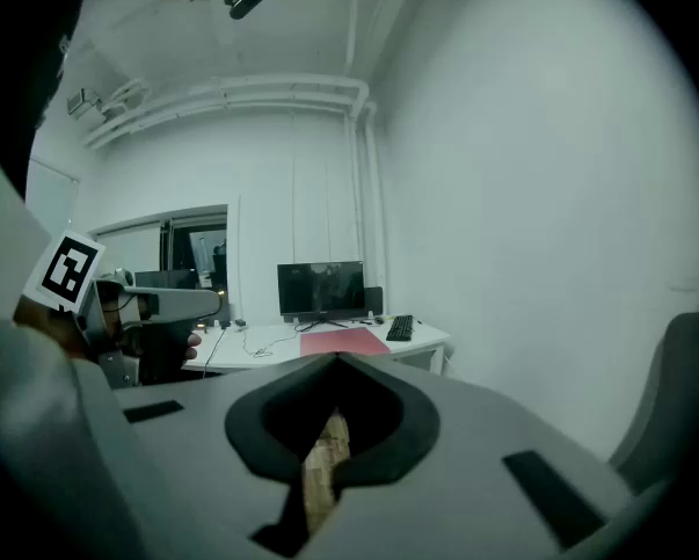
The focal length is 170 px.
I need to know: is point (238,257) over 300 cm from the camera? no
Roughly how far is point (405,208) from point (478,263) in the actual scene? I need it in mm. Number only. 875
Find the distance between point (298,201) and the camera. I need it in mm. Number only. 1423
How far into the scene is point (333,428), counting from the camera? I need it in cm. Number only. 107.6
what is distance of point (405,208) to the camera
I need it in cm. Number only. 151.2
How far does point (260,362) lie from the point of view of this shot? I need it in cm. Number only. 75.4
